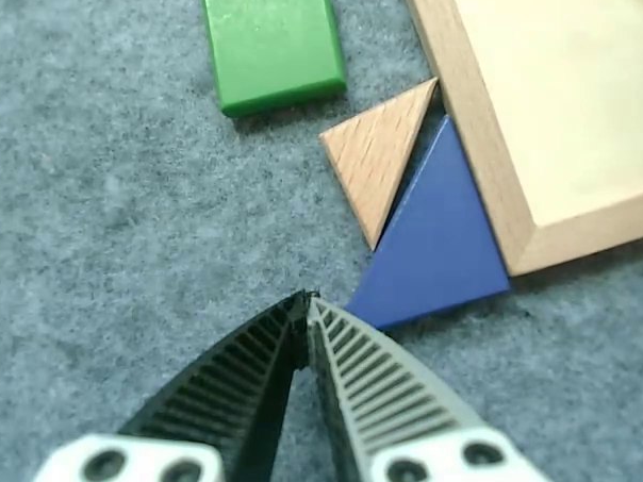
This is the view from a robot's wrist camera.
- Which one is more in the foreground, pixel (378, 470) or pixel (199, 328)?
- Pixel (378, 470).
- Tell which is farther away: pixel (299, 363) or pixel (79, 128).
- Pixel (79, 128).
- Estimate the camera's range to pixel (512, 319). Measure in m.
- 0.126 m.
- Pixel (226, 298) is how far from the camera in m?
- 0.136 m.
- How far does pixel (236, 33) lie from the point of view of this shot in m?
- 0.130 m.
